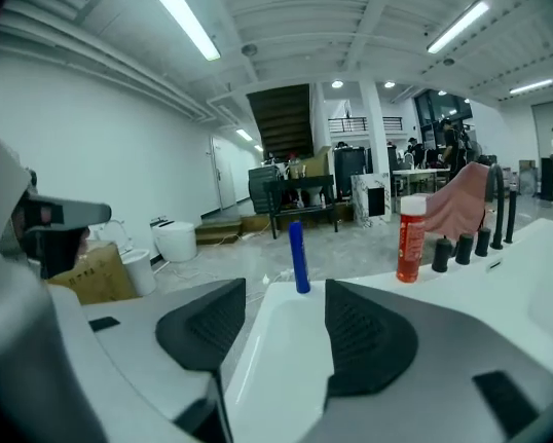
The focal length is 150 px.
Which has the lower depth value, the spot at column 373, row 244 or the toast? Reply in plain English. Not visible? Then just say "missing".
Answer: missing
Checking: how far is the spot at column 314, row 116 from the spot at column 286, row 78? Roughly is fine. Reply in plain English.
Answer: Roughly 1.3 m.
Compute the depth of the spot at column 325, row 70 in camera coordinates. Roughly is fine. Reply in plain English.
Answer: Looks like 2.1 m.
